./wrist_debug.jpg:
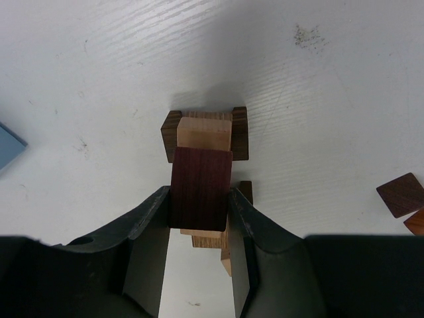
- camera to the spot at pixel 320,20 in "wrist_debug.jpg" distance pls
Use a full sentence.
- Relative to the camera, the spot at pixel 320,20 in "wrist_debug.jpg" sits at a depth of 158 millimeters.
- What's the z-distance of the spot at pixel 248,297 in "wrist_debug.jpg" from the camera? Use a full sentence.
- From the lens, the spot at pixel 248,297 in "wrist_debug.jpg" is about 69 millimeters away.
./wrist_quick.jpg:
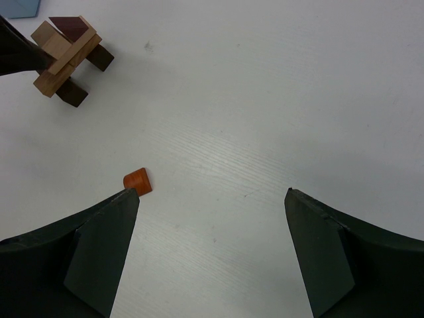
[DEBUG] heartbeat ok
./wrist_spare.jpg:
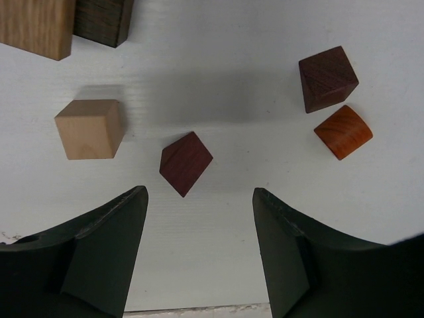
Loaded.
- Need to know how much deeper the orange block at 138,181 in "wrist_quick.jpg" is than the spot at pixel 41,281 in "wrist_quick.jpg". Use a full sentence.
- The difference in camera distance, the orange block at 138,181 in "wrist_quick.jpg" minus the spot at pixel 41,281 in "wrist_quick.jpg", is 285 millimeters.
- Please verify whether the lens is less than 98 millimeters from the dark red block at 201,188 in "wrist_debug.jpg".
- no
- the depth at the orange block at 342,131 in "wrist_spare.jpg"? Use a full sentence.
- Measured from the camera, the orange block at 342,131 in "wrist_spare.jpg" is 189 millimeters away.
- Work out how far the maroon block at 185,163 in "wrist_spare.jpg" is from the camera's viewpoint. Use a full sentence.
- As far as I can tell, the maroon block at 185,163 in "wrist_spare.jpg" is 188 millimeters from the camera.
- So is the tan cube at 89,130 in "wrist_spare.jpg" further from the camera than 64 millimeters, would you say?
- yes
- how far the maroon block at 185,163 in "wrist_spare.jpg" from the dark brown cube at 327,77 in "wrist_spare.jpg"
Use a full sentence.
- The estimated distance from the dark brown cube at 327,77 in "wrist_spare.jpg" to the maroon block at 185,163 in "wrist_spare.jpg" is 111 millimeters.
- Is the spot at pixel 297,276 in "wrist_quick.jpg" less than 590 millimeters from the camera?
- yes
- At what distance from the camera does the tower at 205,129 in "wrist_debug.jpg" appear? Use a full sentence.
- The camera is separated from the tower at 205,129 in "wrist_debug.jpg" by 143 millimeters.
